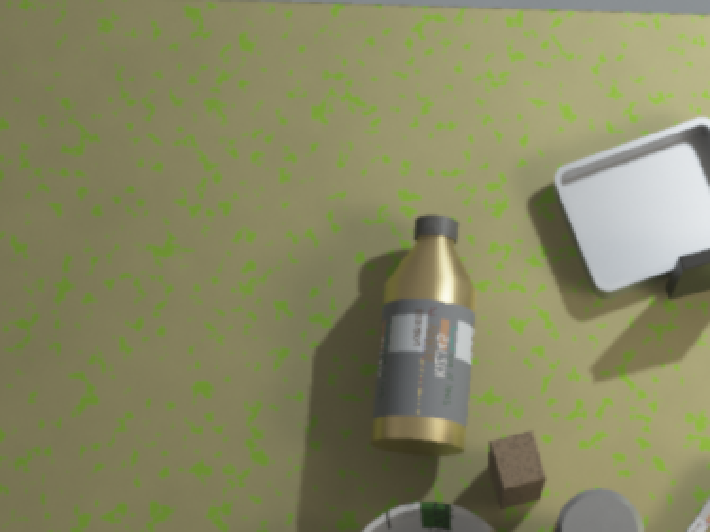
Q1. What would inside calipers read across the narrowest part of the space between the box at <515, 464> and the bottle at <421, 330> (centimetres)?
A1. 1.7 centimetres

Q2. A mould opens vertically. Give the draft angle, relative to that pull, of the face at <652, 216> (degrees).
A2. 90°

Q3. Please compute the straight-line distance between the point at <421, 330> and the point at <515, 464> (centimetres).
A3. 11.5 centimetres

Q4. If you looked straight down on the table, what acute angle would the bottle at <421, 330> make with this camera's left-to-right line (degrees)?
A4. 84°

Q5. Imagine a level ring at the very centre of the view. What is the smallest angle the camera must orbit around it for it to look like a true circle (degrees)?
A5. 17°

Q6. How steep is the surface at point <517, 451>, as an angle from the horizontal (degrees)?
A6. 0°

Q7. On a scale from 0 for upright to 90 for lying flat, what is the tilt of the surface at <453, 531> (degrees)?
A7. 14°

